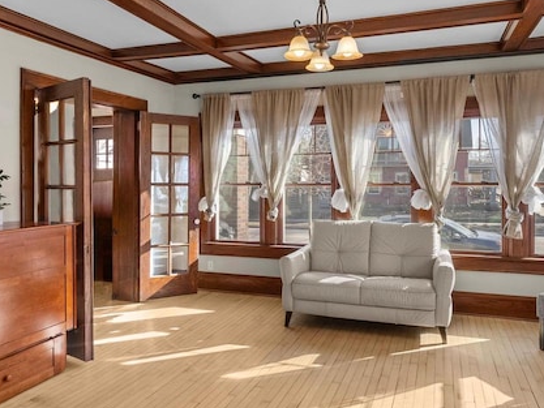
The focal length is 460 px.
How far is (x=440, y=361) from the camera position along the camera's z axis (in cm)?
361

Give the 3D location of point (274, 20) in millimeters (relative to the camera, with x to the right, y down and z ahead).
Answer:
(23, -1570, 3891)

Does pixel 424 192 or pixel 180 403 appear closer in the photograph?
pixel 180 403

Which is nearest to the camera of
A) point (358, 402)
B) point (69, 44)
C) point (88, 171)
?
point (358, 402)

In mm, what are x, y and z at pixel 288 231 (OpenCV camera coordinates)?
(207, 327, 5634)

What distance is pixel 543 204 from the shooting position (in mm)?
4619

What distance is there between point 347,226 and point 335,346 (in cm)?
132

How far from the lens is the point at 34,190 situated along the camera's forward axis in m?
4.10

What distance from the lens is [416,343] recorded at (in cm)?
401

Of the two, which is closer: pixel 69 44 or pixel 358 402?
pixel 358 402

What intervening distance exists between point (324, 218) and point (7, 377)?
348 cm

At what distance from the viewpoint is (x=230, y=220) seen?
5.95 metres

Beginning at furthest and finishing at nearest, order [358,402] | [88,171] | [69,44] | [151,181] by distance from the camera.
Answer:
[151,181] > [69,44] > [88,171] > [358,402]

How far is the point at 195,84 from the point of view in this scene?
5.92 m

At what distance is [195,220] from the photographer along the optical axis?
5779 millimetres

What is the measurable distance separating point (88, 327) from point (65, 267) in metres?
0.51

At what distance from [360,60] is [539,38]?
172 centimetres

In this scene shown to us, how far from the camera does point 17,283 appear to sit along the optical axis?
3102 millimetres

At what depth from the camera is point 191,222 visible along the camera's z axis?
5761 mm

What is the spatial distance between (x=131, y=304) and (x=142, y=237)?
29.7 inches

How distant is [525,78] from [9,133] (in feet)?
15.6

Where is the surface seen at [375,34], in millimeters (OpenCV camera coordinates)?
(890, -1466, 3931)
